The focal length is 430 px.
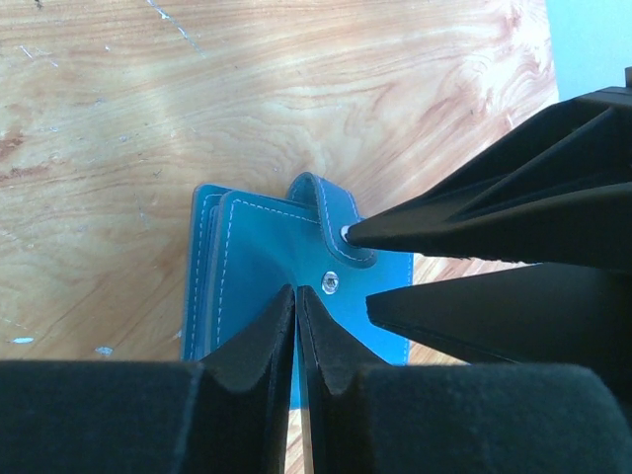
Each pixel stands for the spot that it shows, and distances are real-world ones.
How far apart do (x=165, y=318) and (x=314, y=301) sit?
0.159 ft

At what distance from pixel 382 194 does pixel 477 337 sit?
11.1 centimetres

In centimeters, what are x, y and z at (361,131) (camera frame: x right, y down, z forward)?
(2.2, -5.1, 21.0)

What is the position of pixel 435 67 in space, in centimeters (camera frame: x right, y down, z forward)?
(7.4, -10.5, 26.8)

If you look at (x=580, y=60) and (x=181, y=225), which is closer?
(x=181, y=225)

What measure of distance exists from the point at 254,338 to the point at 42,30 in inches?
3.87

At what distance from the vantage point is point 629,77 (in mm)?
120

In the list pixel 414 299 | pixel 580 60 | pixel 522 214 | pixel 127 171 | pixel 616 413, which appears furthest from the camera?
pixel 580 60

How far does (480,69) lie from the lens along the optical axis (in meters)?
0.32

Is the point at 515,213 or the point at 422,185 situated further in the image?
the point at 422,185

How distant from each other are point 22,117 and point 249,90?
7.8 centimetres

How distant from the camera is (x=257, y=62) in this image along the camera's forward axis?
163 mm

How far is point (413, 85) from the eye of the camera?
0.810ft

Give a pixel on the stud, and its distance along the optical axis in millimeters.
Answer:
(330, 282), 164 millimeters

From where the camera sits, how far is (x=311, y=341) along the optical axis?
0.09m

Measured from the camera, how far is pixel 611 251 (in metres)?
0.08

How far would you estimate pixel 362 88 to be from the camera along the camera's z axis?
0.21 m

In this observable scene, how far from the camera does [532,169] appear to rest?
0.12 metres
